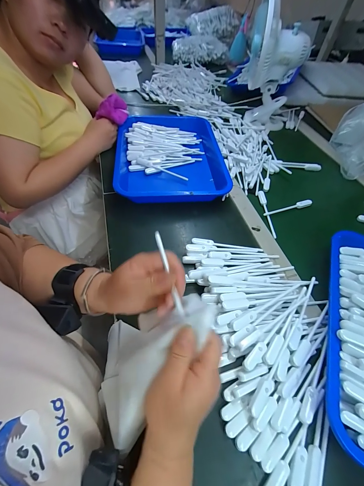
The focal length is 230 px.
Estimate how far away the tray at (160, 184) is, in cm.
59.1
